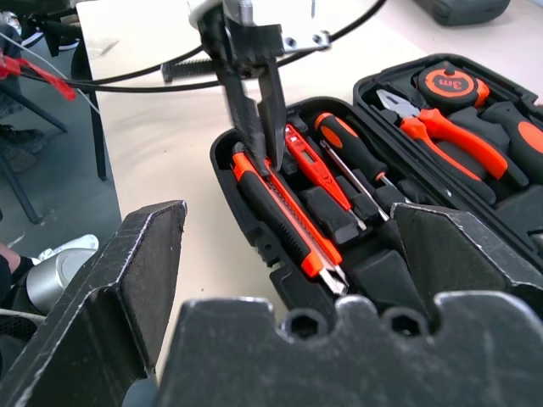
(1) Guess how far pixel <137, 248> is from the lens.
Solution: Pixel <137, 248> has a depth from the camera of 0.065m.
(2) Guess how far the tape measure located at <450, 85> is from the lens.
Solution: The tape measure located at <450, 85> has a depth from the camera of 0.319m.
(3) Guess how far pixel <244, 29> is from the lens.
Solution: Pixel <244, 29> has a depth from the camera of 0.210m.
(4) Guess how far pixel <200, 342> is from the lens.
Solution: Pixel <200, 342> has a depth from the camera of 0.045m.
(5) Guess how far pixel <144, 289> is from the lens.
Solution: Pixel <144, 289> has a depth from the camera of 0.067m.
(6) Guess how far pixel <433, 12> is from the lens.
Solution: Pixel <433, 12> has a depth from the camera of 0.439m.
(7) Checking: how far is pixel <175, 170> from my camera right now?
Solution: From the lens, pixel <175, 170> is about 0.314m away.
